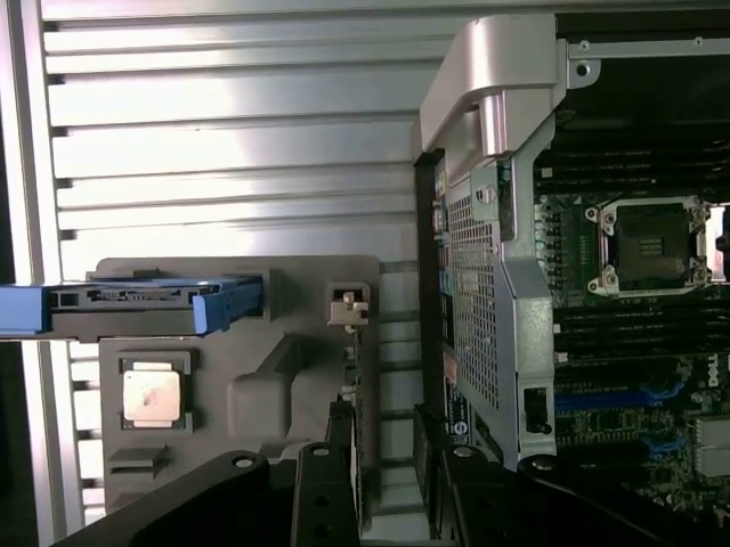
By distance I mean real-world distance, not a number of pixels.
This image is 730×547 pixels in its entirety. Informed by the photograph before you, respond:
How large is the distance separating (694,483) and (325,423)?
0.297 meters

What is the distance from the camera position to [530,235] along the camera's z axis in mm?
204

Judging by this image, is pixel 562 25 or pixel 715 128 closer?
pixel 562 25

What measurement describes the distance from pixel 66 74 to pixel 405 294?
31.6 centimetres

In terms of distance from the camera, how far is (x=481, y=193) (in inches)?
7.97

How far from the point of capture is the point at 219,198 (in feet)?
1.155

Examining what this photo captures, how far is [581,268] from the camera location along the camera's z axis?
0.342m

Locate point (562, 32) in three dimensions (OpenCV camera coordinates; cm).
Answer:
(8.3, -10.3, 18.6)

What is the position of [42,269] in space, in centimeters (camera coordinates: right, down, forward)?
(-25.4, -0.7, 35.1)

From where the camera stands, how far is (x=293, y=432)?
1.167ft

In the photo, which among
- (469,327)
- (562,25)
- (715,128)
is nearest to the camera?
(562,25)

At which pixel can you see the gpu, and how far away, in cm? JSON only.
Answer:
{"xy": [349, 382], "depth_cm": 28.4}

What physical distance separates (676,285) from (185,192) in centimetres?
39.0

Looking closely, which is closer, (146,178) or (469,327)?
(469,327)

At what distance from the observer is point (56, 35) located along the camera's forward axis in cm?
34.5

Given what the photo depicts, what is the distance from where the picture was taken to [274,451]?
346 mm

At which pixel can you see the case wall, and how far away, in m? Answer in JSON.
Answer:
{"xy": [491, 284], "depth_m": 0.220}

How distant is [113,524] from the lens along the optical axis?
0.075 meters

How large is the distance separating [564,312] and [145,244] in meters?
0.329
